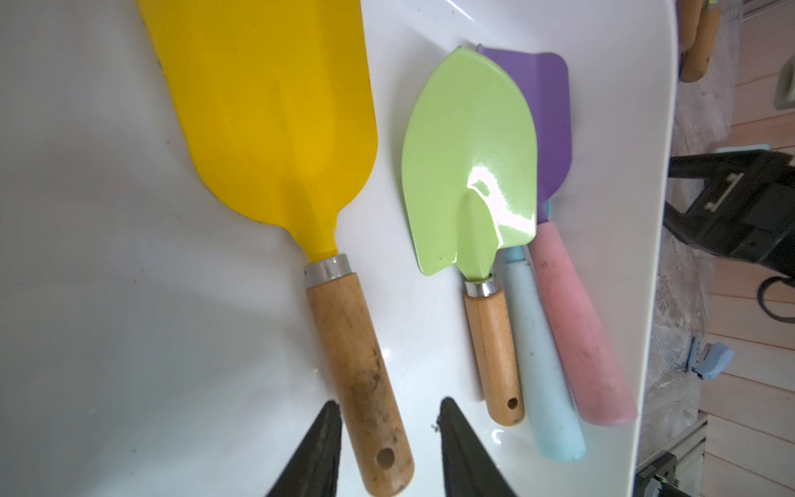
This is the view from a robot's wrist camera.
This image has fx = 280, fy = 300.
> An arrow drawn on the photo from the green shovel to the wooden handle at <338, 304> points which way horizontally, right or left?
left
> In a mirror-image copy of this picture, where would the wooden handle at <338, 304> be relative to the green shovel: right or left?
right
